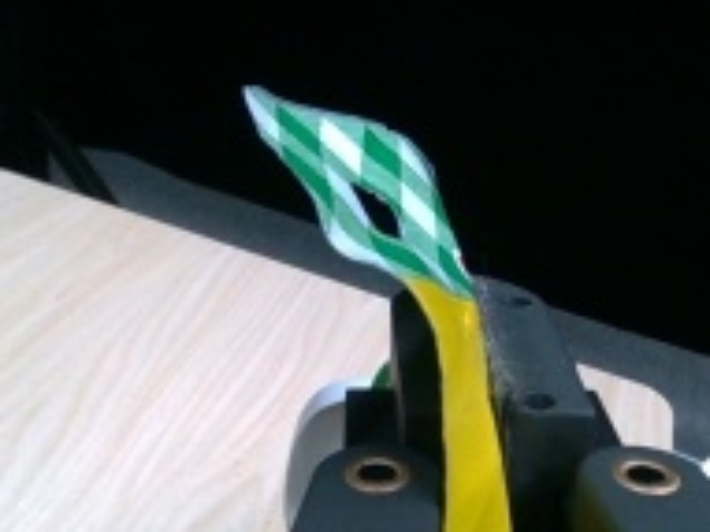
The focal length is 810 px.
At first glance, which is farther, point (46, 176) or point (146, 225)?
point (46, 176)

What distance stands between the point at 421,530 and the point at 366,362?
19.51 inches

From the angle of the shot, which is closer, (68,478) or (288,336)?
(68,478)

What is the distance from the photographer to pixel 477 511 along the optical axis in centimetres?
7.5

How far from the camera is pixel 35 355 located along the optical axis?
51.3 centimetres

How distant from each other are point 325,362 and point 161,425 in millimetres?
122

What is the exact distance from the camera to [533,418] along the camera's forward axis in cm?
8.1

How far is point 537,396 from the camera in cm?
8.5

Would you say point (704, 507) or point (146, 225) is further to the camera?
point (146, 225)

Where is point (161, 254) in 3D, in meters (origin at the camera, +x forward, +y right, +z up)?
(0.628, -0.148, 0.008)

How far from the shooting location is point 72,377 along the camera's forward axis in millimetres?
502

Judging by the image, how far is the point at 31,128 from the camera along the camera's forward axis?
1693 mm

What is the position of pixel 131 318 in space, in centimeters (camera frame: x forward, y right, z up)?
(55.9, -15.2, -3.6)

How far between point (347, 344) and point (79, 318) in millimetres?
182

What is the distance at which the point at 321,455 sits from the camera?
273 mm

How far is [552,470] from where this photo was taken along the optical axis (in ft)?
0.26

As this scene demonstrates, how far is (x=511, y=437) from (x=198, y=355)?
0.47 meters

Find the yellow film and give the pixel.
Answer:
(466, 463)
